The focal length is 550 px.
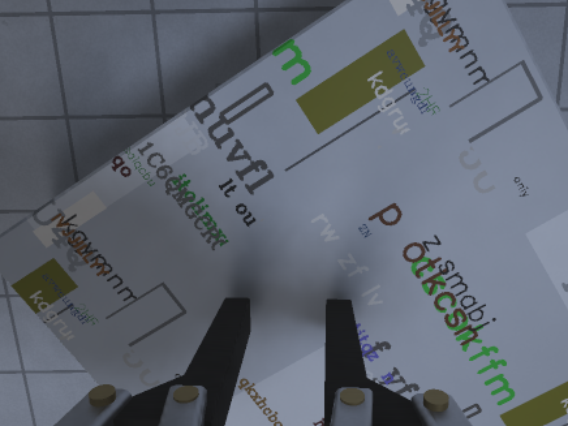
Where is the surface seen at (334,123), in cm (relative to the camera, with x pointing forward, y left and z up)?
(13.2, -1.2, 2.2)

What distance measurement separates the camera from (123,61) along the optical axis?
0.172 m

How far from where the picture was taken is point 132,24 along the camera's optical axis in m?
0.168

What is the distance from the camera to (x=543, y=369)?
0.147 meters

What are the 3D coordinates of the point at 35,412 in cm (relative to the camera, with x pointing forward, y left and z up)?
(21.4, 9.2, -7.4)

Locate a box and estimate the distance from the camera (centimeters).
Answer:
(383, 214), 13.7 centimeters

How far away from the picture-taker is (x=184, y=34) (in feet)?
0.550

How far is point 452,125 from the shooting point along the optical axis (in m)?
0.129

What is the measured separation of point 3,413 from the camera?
0.706 ft

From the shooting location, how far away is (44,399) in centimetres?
21.2

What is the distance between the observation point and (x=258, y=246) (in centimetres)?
14.3

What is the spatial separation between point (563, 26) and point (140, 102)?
0.130 metres
